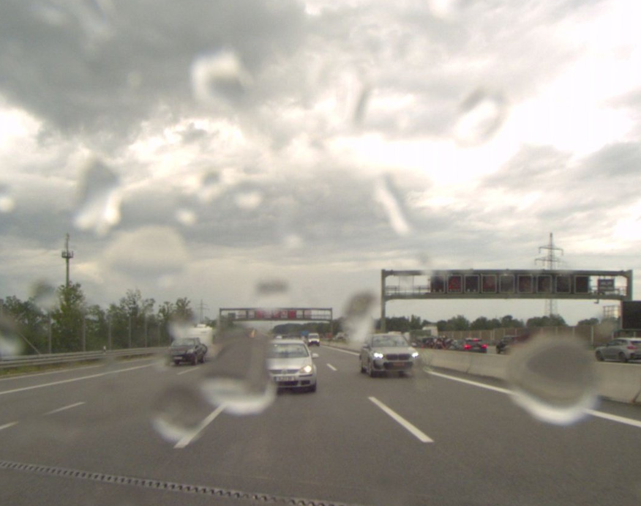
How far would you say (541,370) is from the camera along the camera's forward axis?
51.2ft

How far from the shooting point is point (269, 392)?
47.4ft

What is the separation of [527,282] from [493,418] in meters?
51.5

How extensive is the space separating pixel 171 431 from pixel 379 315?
48462mm

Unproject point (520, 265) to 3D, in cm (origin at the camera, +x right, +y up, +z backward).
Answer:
(2024, -155, -5834)

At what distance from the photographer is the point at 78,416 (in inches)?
459

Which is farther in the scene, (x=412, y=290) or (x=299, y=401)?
(x=412, y=290)

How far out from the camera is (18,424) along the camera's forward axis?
1064 cm

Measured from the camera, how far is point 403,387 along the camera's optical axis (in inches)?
630

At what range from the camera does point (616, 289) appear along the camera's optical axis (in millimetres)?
58864

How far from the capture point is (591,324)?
69618 mm

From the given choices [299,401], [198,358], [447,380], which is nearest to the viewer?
[299,401]

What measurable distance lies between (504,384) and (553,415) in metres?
6.39

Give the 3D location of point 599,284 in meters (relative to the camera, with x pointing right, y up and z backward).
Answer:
(28.44, -3.52, -58.73)

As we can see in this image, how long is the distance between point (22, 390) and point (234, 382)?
7.29m

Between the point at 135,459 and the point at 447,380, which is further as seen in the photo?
the point at 447,380

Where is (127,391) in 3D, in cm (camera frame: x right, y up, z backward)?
(-620, -445, -1710)

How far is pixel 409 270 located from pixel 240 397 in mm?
44416

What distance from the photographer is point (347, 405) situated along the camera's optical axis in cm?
1226

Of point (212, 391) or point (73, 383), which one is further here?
point (73, 383)

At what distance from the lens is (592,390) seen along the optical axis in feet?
42.4

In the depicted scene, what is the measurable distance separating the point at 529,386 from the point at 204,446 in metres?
10.7

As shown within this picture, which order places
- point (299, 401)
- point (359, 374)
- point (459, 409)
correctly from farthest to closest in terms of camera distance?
1. point (359, 374)
2. point (299, 401)
3. point (459, 409)
